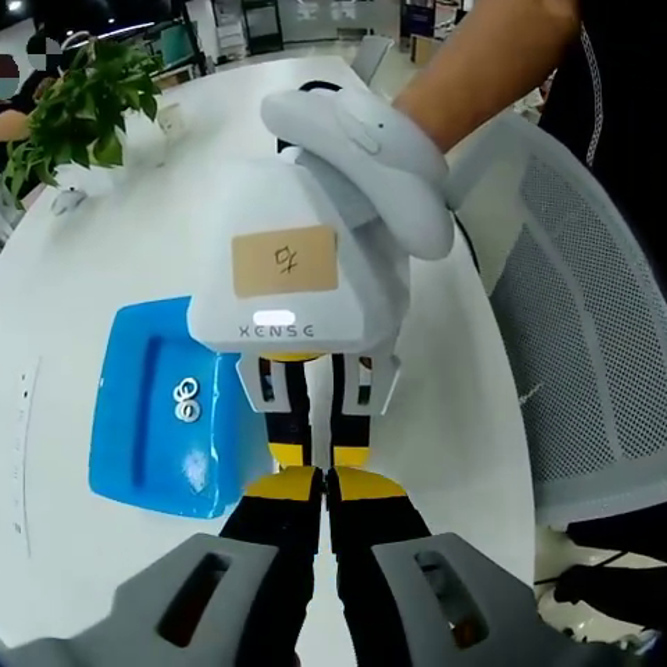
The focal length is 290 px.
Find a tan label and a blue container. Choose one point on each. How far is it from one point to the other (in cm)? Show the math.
Tan label: at (291, 260), depth ≈ 6.7 cm
Blue container: at (157, 462), depth ≈ 20.9 cm
Gap in the image plane ≈ 18.7 cm
Depth gap = 20.9 − 6.7 = 14.2 cm
Distance = √(gap in the image plane² + depth gap²) = √(18.7² + 14.2²) = 23.5 cm
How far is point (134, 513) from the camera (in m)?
0.187
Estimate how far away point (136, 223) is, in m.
0.369
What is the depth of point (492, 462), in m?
0.197
